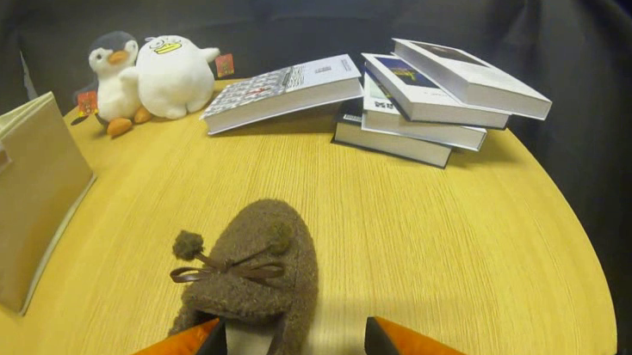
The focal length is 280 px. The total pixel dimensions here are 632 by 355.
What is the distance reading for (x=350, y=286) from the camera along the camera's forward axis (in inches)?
8.93

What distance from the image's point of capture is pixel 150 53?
1.327 feet

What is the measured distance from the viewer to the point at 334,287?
0.740 feet

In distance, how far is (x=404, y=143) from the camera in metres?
0.352

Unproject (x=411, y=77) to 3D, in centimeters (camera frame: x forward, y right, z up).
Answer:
(36.2, 13.4, 16.5)

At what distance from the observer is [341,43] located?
26.49 inches

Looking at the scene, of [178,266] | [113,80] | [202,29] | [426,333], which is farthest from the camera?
[202,29]

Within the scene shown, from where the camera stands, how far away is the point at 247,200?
12.16 inches

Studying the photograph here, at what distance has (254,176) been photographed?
0.339 metres

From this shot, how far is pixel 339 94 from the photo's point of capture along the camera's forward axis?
14.38 inches

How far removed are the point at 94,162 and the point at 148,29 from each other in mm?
514

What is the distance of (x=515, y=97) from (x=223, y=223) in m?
0.400

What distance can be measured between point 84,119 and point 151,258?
1.908ft

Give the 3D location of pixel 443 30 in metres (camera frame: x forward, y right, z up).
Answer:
(0.618, 0.350, 0.478)

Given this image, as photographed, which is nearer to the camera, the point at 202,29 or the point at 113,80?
the point at 113,80

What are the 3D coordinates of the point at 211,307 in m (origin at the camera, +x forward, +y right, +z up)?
(0.137, -0.060, -0.084)

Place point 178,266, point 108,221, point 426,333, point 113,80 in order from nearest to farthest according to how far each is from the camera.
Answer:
1. point 426,333
2. point 178,266
3. point 108,221
4. point 113,80

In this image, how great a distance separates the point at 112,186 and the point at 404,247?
39.7cm

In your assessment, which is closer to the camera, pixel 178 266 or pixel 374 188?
pixel 178 266

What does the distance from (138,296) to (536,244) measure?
0.446 meters

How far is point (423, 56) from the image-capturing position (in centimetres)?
36.9

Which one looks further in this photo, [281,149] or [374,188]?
[281,149]

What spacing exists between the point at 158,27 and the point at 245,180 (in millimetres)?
666
